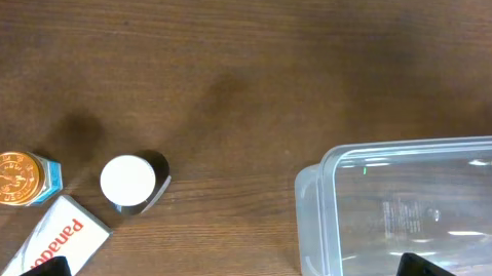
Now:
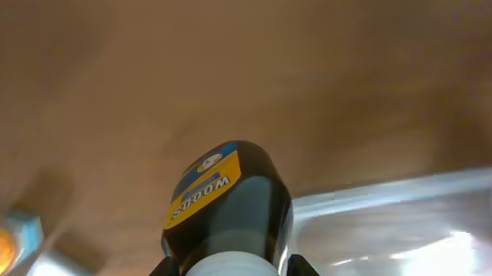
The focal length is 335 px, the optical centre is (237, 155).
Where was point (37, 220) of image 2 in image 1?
[58, 165]
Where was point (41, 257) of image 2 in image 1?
[63, 196]
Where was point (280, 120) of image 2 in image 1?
[308, 90]
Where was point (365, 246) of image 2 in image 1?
[387, 221]
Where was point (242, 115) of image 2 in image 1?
[272, 81]
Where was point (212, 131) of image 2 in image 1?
[242, 94]
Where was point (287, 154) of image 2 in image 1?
[313, 122]
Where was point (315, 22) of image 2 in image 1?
[343, 5]
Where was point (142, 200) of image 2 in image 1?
[168, 155]
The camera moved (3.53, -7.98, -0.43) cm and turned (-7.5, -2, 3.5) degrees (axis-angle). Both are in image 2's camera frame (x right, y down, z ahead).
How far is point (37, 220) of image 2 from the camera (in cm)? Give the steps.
Same point in image 1: (58, 165)
Lens distortion: small
Without the rotation = (58, 165) rotated by (7.5, 2, -3.5) degrees = (72, 132)
Shift in y = 132 - 220 = -88 px
Pixels from centre = 132 - 155 = -23 px
Depth = (focal length * move down - pixels from centre * move ahead) / shift = (335 * (-7.98) - (-23) * (-0.43)) / (-88) = (-2673.3 - 9.89) / (-88) = -2683.19 / (-88) = 30.5 cm
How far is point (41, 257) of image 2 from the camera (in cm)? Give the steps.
Same point in image 1: (63, 196)
Lens distortion: small
Without the rotation = (63, 196) rotated by (7.5, 2, -3.5) degrees = (81, 162)
Shift in y = 162 - 257 = -95 px
Pixels from centre = 162 - 155 = 7 px
Depth = (focal length * move down - pixels from centre * move ahead) / shift = (335 * (-7.98) - 7 * (-0.43)) / (-95) = (-2673.3 - (-3.01)) / (-95) = -2670.29 / (-95) = 28.1 cm
